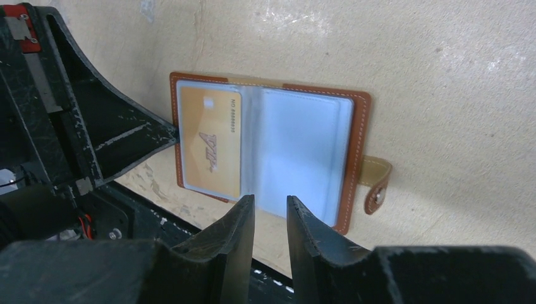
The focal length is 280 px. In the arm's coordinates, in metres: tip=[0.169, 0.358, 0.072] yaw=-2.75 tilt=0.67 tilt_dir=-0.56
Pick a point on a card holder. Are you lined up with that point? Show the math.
Card holder: at (302, 159)
Going straight down, the gripper lands at: (301, 174)
Gap right in the image ≈ 0.000 m
Gap up in the image ≈ 0.011 m
Image right, in the arm's axes = (cos(yaw), sin(yaw)) = (cos(-2.75), sin(-2.75)) = (-0.924, -0.382)
Image up, in the arm's axes = (-sin(yaw), cos(yaw)) = (0.382, -0.924)
Move = gap right · image right + gap up · image up = 0.000 · (-0.924, -0.382) + 0.011 · (0.382, -0.924) = (0.004, -0.010) m
Goal = tip + move = (0.169, 0.358) + (0.004, -0.010) = (0.173, 0.348) m
Length of the move = √(0.004² + (-0.010)²) = 0.011 m
Lined up (within 0.02 m)? 0.011 < 0.02, so yes
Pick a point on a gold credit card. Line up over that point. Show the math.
Gold credit card: at (211, 113)
Going straight down, the gripper lands at: (301, 174)
Gap right in the image ≈ -0.074 m
Gap up in the image ≈ 0.039 m
Image right, in the arm's axes = (cos(yaw), sin(yaw)) = (cos(-2.75), sin(-2.75)) = (-0.924, -0.382)
Image up, in the arm's axes = (-sin(yaw), cos(yaw)) = (0.382, -0.924)
Move = gap right · image right + gap up · image up = -0.074 · (-0.924, -0.382) + 0.039 · (0.382, -0.924) = (0.083, -0.008) m
Goal = tip + move = (0.169, 0.358) + (0.083, -0.008) = (0.252, 0.350) m
Length of the move = √(0.083² + (-0.008)²) = 0.083 m
Lined up before the move (within 0.02 m)? 0.083 ≥ 0.02, so no
